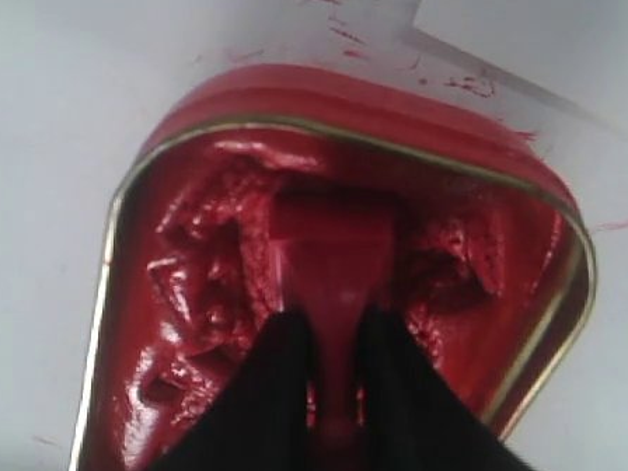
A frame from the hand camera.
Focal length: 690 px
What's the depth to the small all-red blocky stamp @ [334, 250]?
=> 11.0 cm.
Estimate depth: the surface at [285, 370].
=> 9.5 cm.
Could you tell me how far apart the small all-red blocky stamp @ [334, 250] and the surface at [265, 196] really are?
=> 2.2 cm.
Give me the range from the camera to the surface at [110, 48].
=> 15.2 cm.
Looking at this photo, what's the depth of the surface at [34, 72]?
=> 15.4 cm.
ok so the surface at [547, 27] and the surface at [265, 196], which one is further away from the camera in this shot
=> The surface at [547, 27].
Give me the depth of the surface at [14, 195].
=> 16.5 cm.
